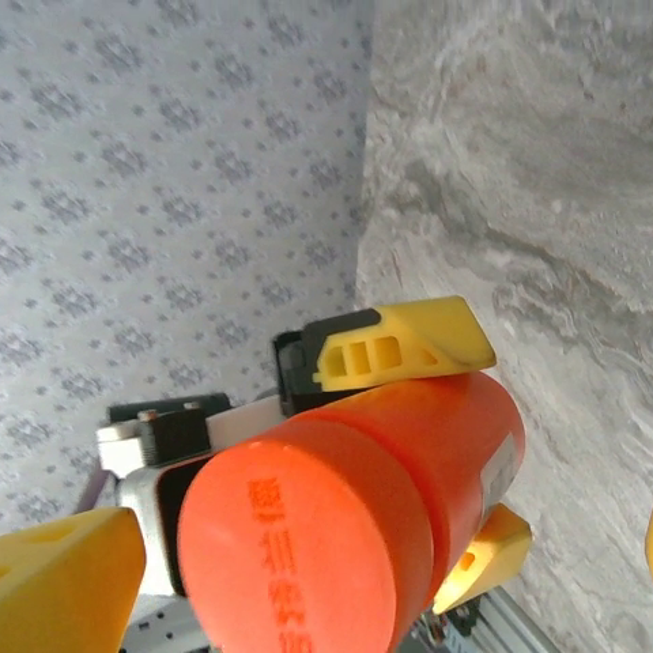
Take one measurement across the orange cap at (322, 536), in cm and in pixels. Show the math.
Real span ≈ 5.2 cm
Endpoints: (178, 536), (431, 536)
Span in pixels = 431 - 178 = 253 px
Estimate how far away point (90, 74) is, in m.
0.595
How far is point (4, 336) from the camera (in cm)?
63.3
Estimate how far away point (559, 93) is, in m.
0.408
